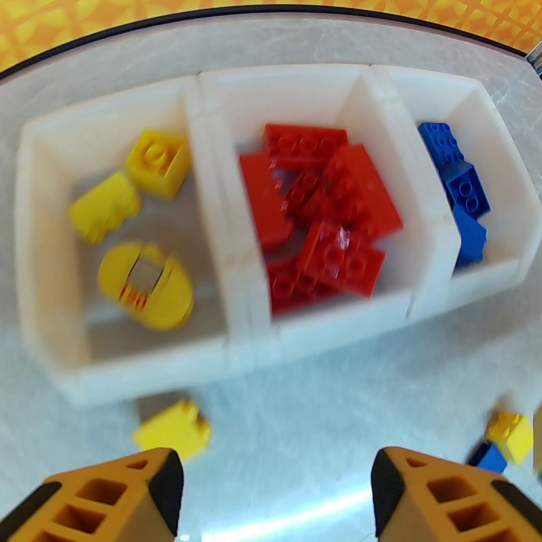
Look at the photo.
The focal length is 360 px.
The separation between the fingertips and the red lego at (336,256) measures 14.3 cm.
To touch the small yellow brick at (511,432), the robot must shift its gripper 21.5 cm right, 13.2 cm down and 7.3 cm forward.
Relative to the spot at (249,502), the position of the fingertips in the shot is higher.
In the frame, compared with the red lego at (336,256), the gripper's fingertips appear lower.
